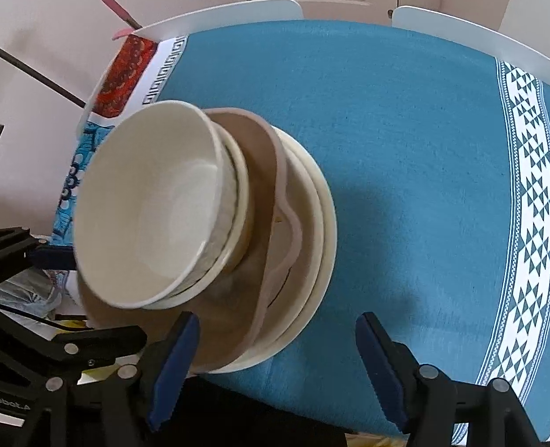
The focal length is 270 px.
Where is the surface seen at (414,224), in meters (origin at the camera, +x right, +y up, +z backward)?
(0.114, 0.000, -0.203)

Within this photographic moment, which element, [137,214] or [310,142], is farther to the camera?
[310,142]

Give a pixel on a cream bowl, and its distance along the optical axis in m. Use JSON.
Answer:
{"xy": [151, 210], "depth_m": 0.180}

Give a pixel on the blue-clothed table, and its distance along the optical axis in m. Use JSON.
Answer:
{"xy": [407, 166], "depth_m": 0.210}

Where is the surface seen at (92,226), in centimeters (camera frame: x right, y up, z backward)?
(-12.5, 0.1, -15.7)

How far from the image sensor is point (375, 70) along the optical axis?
0.739ft

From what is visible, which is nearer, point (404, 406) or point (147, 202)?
point (404, 406)

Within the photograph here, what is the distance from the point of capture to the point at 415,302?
0.195 metres

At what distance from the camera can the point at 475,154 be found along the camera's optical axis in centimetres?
19.1

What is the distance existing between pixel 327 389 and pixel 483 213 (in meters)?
0.208

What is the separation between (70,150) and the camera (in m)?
0.659

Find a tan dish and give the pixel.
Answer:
[261,157]

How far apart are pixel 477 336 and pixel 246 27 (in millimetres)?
421

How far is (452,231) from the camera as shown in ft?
0.629

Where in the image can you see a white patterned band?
(530, 210)

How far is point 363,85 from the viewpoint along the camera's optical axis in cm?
22.8

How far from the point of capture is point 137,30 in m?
0.317

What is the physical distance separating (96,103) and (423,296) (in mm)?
481

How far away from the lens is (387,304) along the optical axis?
0.203 meters

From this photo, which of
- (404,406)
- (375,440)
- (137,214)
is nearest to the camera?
(404,406)

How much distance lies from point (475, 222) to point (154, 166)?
0.256 m
